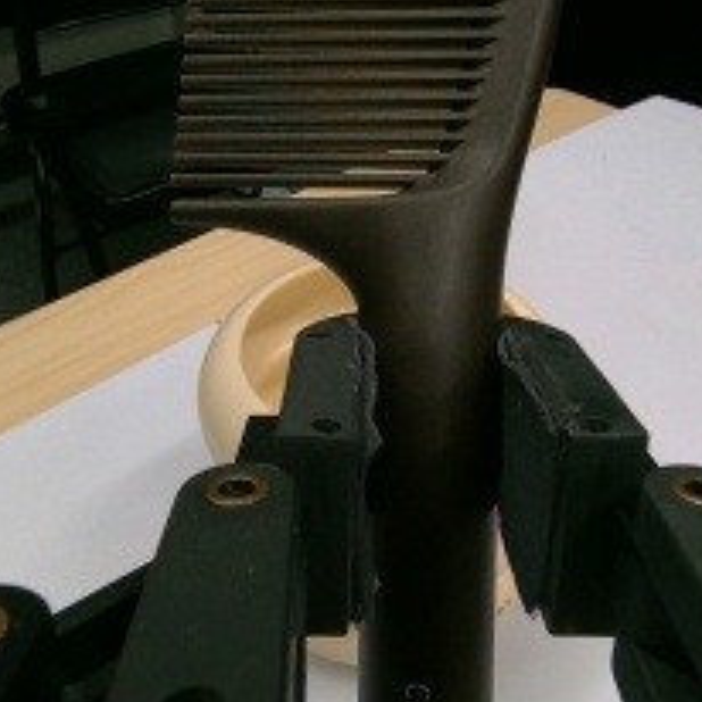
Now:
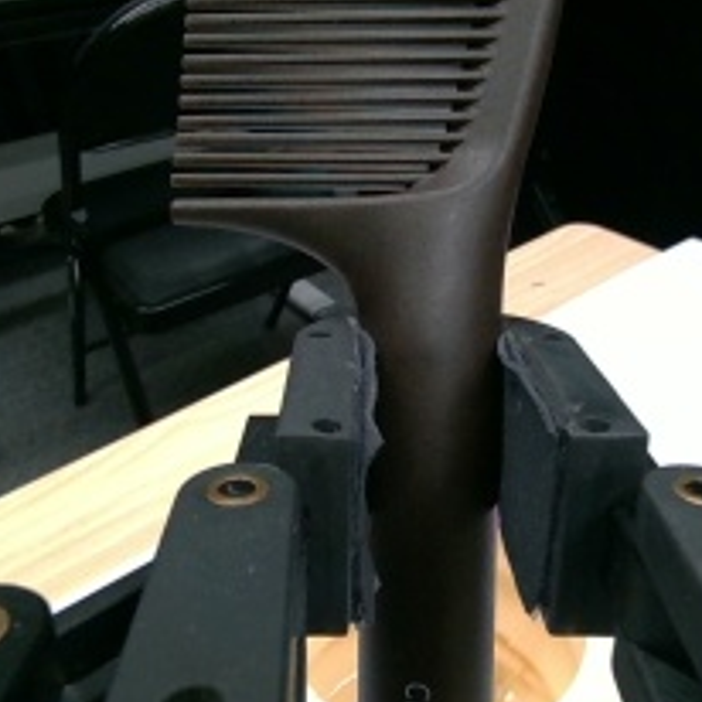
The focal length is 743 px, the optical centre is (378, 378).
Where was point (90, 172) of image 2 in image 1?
[50, 66]
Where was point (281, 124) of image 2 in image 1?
moved
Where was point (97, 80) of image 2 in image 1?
out of view
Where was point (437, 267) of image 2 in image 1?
moved
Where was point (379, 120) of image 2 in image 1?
moved
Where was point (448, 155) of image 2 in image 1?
moved
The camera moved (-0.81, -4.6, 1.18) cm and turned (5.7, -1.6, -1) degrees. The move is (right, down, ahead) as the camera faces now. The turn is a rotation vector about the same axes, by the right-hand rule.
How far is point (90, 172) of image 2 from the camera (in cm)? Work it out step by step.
Match in image 1: (50, 66)
Lens distortion: small
Without the rotation = (50, 66) rotated by (-5.7, 1.6, 1) degrees = (90, 148)
Shift in y = 148 − 172 = -24 px
Pixels from centre = 148 − 378 = -230 px
Depth = (focal length × move down − pixels from centre × move ahead) / shift = (743 × (-4.6) − (-230) × 1.18) / (-24) = (-3417.8 − (-271.4)) / (-24) = -3146.4 / (-24) = 131.1 cm
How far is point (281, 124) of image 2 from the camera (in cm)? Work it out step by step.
Match in image 1: it moved, so can't triangulate
Depth ≈ 10.1 cm
